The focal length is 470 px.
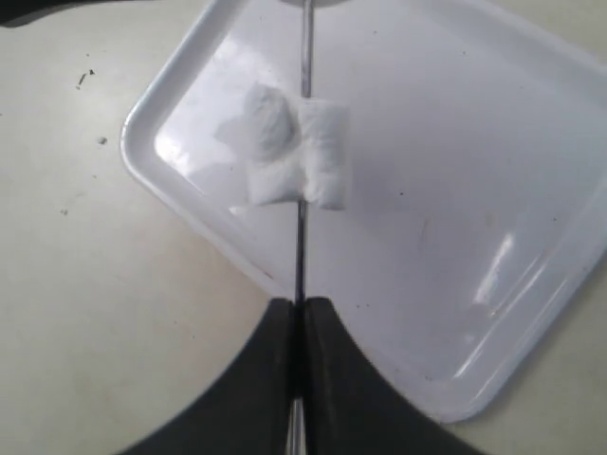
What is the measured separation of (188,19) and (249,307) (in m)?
0.191

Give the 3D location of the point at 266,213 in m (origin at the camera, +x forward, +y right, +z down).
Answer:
(0.274, -0.021, 0.004)

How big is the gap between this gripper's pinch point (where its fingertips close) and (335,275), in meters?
0.139

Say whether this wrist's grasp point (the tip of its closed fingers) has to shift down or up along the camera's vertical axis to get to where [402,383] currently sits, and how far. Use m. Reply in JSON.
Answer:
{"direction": "down", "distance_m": 0.058}

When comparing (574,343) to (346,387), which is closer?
(346,387)

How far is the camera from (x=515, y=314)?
231 millimetres

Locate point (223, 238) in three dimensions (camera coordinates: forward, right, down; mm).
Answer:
(275, -46, 18)

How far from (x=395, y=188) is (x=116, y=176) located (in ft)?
0.590

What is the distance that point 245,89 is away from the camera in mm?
289

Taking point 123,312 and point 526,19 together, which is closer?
point 526,19

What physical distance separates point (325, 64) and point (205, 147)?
89 millimetres

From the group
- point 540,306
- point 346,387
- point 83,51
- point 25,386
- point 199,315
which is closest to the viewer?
point 346,387

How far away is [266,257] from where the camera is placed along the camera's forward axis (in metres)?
0.269

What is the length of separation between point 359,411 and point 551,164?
0.211 m

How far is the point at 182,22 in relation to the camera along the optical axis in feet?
1.019

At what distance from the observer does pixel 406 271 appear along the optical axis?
0.815 feet

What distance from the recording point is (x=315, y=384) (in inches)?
3.22

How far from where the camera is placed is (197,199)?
28.6 cm

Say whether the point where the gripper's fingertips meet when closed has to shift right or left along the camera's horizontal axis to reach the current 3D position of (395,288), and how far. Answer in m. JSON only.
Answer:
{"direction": "right", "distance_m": 0.050}

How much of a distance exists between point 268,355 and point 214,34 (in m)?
0.256

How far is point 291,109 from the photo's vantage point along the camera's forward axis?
104 mm

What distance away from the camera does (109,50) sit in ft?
1.059

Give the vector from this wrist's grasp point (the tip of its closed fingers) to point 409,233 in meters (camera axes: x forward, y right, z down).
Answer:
(0.130, 0.058, -0.018)

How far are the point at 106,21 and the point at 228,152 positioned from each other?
0.138 m

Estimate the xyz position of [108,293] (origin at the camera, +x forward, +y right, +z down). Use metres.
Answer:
(0.295, -0.122, 0.054)

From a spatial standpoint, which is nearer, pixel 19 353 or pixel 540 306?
pixel 540 306

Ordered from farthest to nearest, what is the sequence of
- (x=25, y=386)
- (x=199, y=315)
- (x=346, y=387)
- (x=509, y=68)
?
1. (x=25, y=386)
2. (x=199, y=315)
3. (x=509, y=68)
4. (x=346, y=387)
